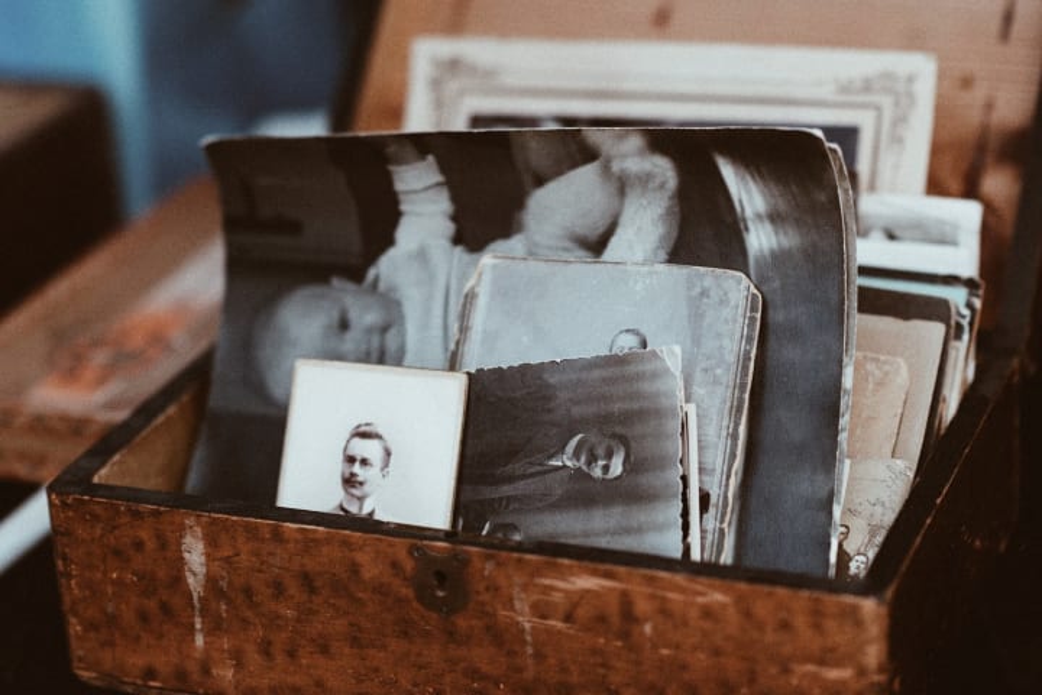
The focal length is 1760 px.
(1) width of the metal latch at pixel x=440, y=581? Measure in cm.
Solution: 1.9 cm
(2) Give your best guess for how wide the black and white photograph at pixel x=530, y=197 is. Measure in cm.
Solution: 22.7 cm
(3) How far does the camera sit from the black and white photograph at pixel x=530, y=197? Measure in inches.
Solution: 25.4 in
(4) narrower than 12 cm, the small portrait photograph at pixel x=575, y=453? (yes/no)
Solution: Yes
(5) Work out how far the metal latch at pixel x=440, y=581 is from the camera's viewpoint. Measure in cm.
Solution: 56.0 cm
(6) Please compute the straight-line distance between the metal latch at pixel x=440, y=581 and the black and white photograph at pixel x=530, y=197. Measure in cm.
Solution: 15.7 cm
